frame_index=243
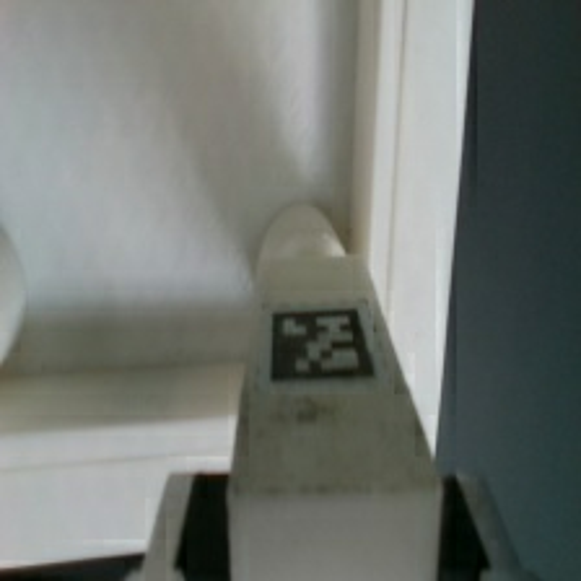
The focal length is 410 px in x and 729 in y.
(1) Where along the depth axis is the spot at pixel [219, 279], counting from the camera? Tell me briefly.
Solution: Somewhere near 15.3 cm.
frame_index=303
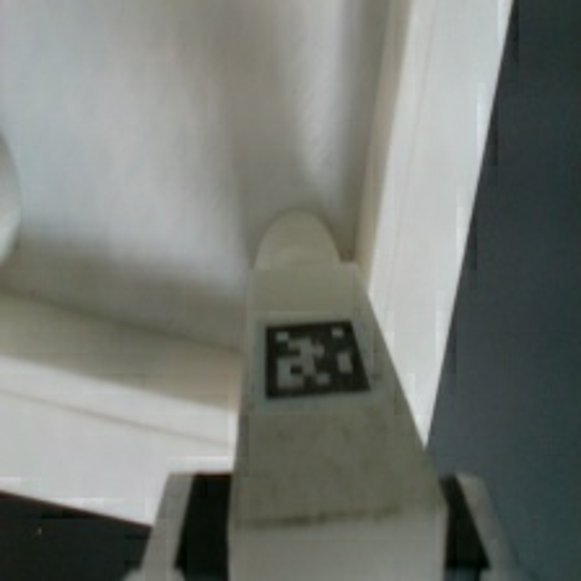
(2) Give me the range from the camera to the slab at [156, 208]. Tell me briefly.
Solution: 14.5 cm from the camera.
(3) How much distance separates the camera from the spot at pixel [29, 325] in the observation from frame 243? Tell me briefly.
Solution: Maybe 14.6 cm.
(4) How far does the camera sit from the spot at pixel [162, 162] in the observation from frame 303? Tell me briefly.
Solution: About 14.2 cm.
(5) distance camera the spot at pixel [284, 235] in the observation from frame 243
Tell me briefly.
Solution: Around 14.0 cm.
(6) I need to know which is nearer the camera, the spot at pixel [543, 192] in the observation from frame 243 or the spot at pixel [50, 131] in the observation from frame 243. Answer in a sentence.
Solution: The closer one is the spot at pixel [50, 131] in the observation from frame 243.
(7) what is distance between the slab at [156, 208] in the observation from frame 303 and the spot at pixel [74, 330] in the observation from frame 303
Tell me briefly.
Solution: About 3.7 cm.
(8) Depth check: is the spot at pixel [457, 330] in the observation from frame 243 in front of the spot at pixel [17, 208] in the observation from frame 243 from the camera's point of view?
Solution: no
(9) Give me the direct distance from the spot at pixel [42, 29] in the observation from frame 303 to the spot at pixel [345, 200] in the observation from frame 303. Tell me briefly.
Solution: Around 10.5 cm.
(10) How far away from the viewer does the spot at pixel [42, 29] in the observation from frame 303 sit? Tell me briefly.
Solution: Roughly 13.2 cm from the viewpoint.
